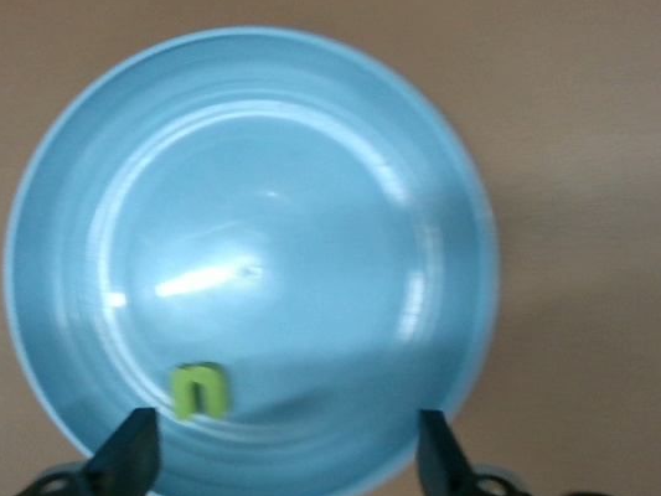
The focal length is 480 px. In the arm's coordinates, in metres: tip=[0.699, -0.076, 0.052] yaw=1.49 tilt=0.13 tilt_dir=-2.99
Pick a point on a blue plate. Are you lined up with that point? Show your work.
Blue plate: pixel (252, 227)
Where the gripper would land: (298, 402)
Gap right in the picture ≈ -0.019 m
Gap up in the picture ≈ 0.078 m
Picture right, in the arm's axes = (cos(yaw), sin(yaw)) = (cos(1.49), sin(1.49)) = (0.081, 0.997)
Picture up, in the arm's axes = (-sin(yaw), cos(yaw)) = (-0.997, 0.081)
Move = gap right * picture right + gap up * picture up = -0.019 * (0.081, 0.997) + 0.078 * (-0.997, 0.081) = (-0.079, -0.013) m
Goal = tip + move = (0.699, -0.076) + (-0.079, -0.013) = (0.620, -0.089) m
Length of the move = sqrt((-0.079)^2 + (-0.013)^2) = 0.080 m
Lined up (within 0.02 m)? 0.080 >= 0.02, so no
